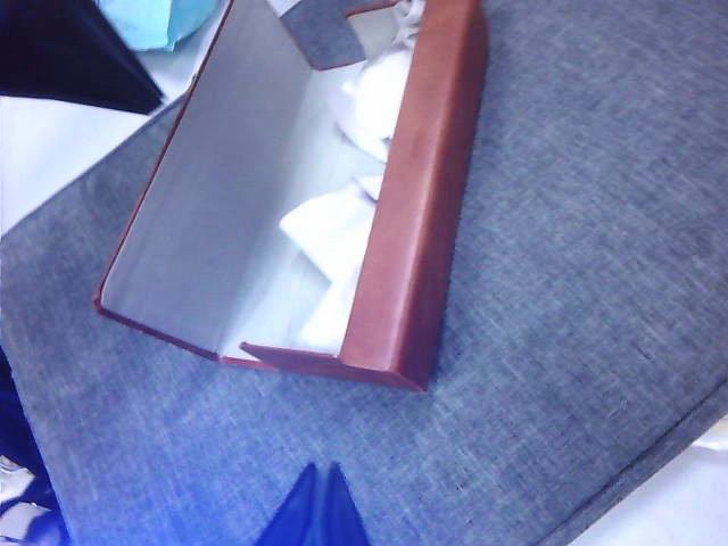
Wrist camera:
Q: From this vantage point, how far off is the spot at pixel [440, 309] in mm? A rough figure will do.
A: 187 millimeters.
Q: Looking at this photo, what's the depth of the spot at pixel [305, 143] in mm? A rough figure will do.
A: 248 millimeters.
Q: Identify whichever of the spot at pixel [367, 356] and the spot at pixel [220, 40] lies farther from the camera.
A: The spot at pixel [220, 40].
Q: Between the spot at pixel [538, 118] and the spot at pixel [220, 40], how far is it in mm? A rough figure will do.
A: 132 millimeters.
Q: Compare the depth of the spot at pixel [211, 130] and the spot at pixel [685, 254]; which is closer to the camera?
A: The spot at pixel [685, 254].
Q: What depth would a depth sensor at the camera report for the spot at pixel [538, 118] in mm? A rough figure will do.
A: 208 millimeters.
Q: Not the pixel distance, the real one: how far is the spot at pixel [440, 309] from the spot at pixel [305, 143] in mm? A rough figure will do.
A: 112 millimeters.
